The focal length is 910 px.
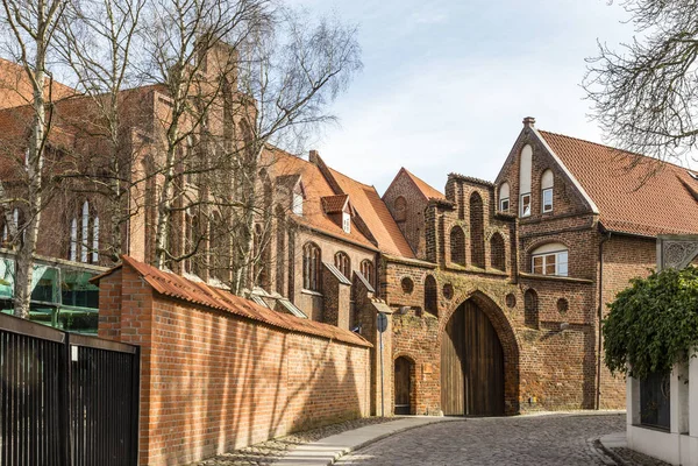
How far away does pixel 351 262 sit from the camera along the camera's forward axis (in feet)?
110

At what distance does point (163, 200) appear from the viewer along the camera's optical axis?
1683 cm

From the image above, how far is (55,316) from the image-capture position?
2255 cm

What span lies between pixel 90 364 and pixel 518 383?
2905cm

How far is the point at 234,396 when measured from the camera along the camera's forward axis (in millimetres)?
13703

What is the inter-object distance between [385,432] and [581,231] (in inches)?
821

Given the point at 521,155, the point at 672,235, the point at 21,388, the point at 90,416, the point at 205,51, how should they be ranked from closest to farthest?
the point at 21,388 → the point at 90,416 → the point at 672,235 → the point at 205,51 → the point at 521,155

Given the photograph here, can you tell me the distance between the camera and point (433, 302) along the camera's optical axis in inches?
1345

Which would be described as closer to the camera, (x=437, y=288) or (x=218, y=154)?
(x=218, y=154)

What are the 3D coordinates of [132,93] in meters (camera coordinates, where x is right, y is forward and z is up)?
(-4.37, 18.33, 2.80)

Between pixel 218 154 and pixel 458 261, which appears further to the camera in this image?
pixel 458 261

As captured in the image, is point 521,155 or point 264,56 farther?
point 521,155

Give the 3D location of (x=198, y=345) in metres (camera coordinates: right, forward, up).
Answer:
(-1.98, 11.98, -1.48)

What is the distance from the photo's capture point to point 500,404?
36.2 m

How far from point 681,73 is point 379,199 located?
93.4ft

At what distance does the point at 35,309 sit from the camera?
22.3m

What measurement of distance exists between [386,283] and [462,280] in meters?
3.78

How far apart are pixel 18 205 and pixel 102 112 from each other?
5.66m

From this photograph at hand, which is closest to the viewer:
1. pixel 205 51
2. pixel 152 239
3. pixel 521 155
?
pixel 205 51

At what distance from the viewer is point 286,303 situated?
3000cm

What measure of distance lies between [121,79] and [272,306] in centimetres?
1416

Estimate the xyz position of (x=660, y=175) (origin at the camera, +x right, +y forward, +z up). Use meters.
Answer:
(14.44, 42.19, 2.67)

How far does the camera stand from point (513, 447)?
50.7ft
